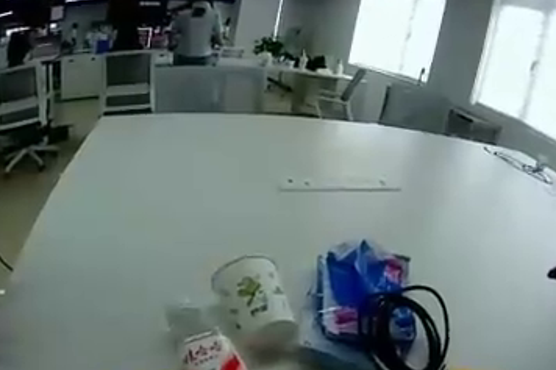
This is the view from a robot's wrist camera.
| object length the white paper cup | 97 millimeters. |
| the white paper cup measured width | 58 millimeters. |
